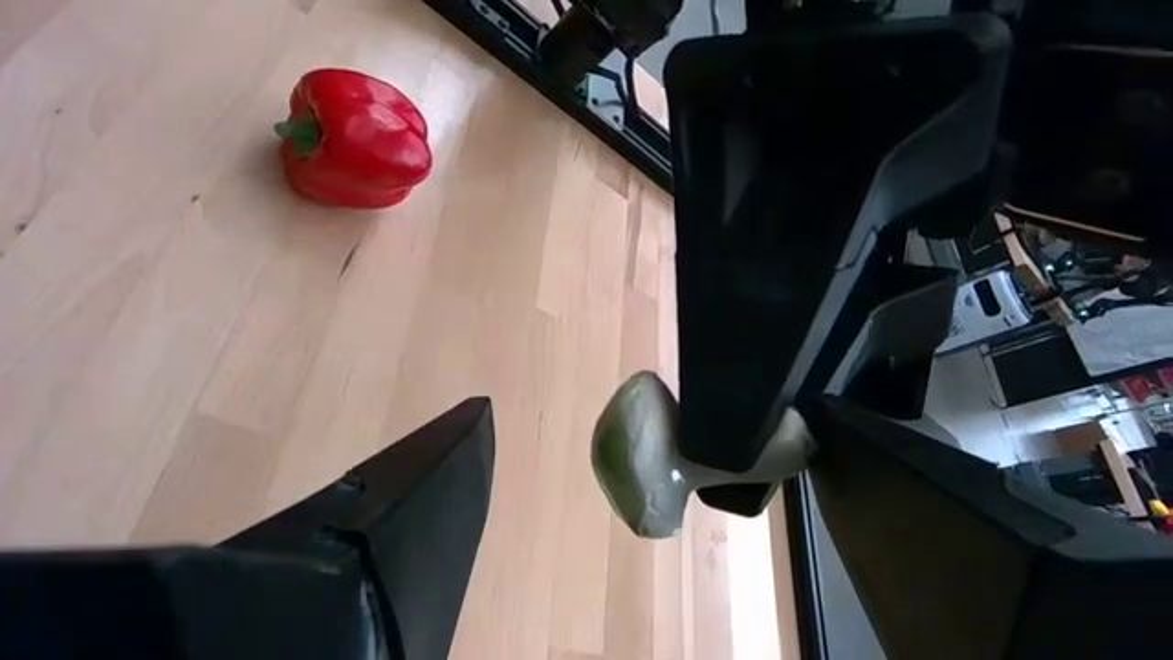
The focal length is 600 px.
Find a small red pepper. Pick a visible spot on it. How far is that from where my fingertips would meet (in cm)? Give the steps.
Where the fingertips would meet: at (646, 433), depth ≈ 10.9 cm
Small red pepper: at (356, 154), depth ≈ 35.7 cm
Ahead = object depth - fingertip depth = 35.7 - 10.9 = 24.8 cm
Right of the fingertips ≈ -15.0 cm
Down from the fingertips ≈ -12.4 cm
Total distance = √(ahead² + right² + down²) = √(24.8² + (-15.0)² + (-12.4)²) = 31.5 cm
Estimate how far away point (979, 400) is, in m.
3.541
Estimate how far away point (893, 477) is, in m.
0.076
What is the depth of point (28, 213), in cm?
28.2
